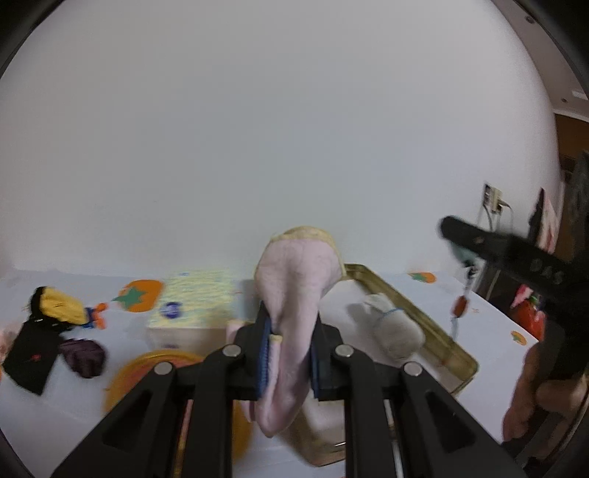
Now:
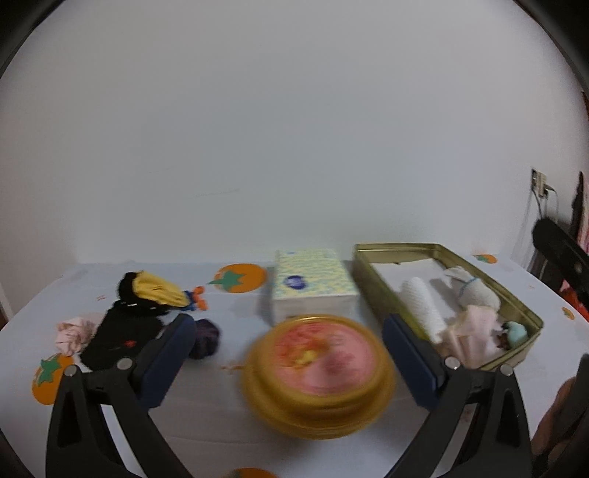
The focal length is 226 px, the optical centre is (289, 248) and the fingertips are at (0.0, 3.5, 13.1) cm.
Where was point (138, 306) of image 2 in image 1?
[44, 321]
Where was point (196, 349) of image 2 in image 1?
[81, 369]
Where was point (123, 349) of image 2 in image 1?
[31, 362]
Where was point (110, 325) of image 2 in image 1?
[23, 338]
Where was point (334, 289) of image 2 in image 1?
[206, 321]
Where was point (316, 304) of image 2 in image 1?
[186, 335]
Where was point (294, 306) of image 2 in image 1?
[167, 336]
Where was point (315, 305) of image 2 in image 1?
[186, 336]
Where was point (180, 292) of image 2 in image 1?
[81, 309]
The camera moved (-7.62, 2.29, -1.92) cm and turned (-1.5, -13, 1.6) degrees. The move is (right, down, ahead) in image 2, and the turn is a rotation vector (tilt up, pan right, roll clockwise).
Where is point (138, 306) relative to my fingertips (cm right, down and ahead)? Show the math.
Match in image 1: (44, 321)
Lens distortion: too large to triangulate
Depth ≈ 20.9 cm
Right of the camera ≈ -17.2 cm
Down from the camera ≈ 6.5 cm
Offset = (right, down, depth) - fingertips = (-17.2, 6.5, 20.9) - (0.0, 3.5, 13.1) = (-17.2, 3.0, 7.8) cm
If I closed now, would that point be between the fingertips? no
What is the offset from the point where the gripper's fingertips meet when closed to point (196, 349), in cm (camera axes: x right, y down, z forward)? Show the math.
Match in image 1: (81, 369)
Lens distortion: too large to triangulate
Depth ≈ 18.3 cm
Right of the camera ≈ -8.6 cm
Down from the camera ≈ 9.4 cm
Offset = (right, down, depth) - fingertips = (-8.6, 9.4, 18.3) - (0.0, 3.5, 13.1) = (-8.6, 5.9, 5.2) cm
If I closed now, would that point be between the fingertips? no
